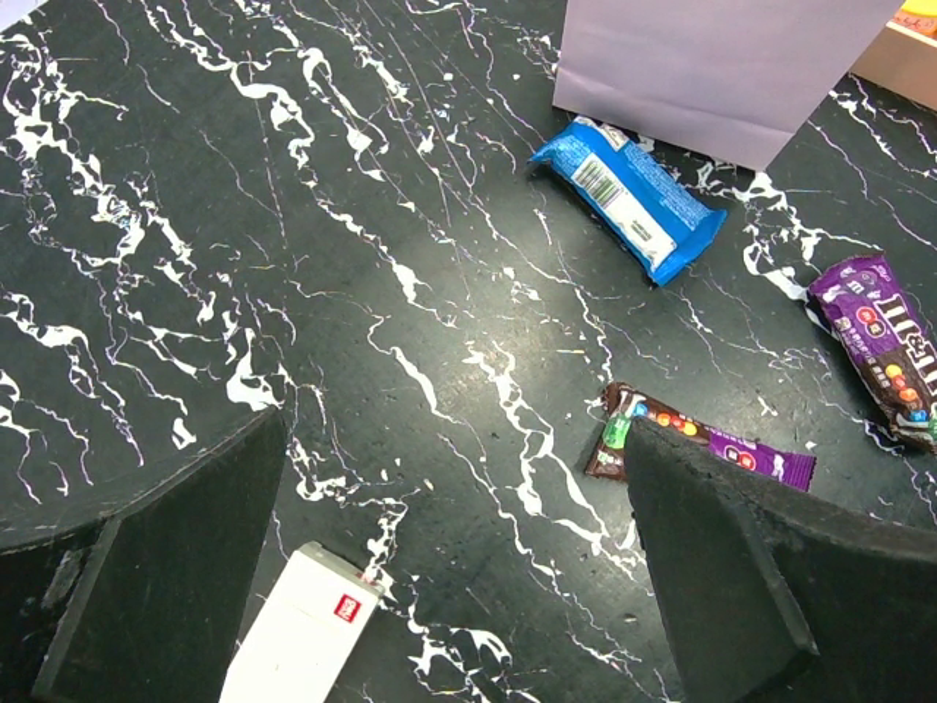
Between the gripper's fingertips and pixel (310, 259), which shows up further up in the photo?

Pixel (310, 259).

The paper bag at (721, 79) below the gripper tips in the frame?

No.

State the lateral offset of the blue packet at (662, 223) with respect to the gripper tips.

Right by 13.0 centimetres.

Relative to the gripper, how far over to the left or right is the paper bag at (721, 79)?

Right by 14.7 centimetres.

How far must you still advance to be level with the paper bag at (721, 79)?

24.3 centimetres.

